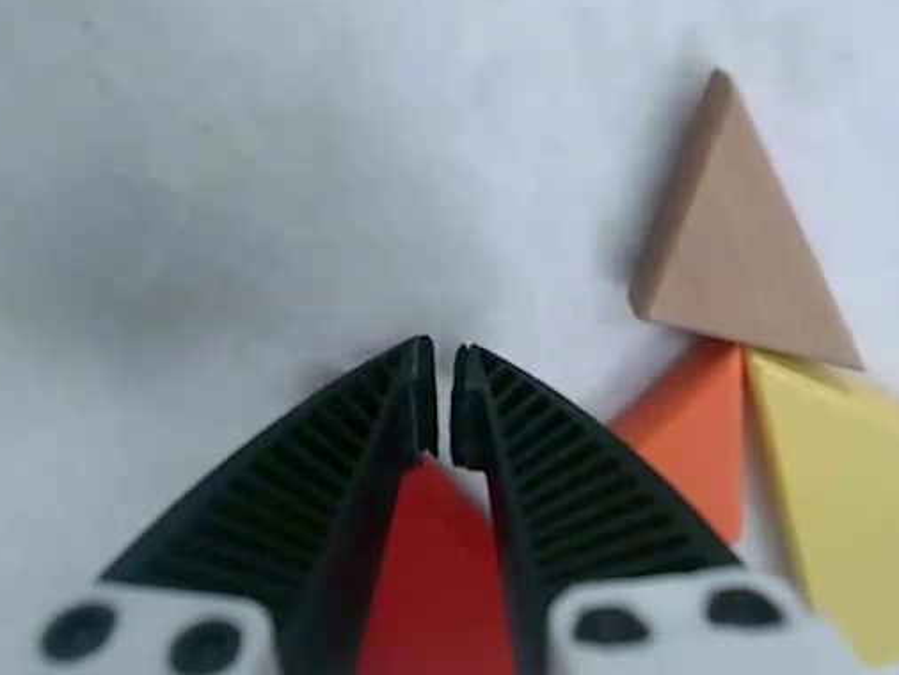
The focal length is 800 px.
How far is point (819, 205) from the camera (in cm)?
11.1
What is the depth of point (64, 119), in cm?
11.2
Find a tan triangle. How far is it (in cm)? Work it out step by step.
Position in the image: (739, 240)
Edges: (629, 292), (794, 216)
Size in pixels = √((794 − 629)² + (292 − 216)²) = 182 px
Actual size ≈ 2.5 cm
Distance from the camera = focal length × actual size ÷ size in pixels = 800 × 2.5 ÷ 182 = 11.0 cm
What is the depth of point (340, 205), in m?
0.115
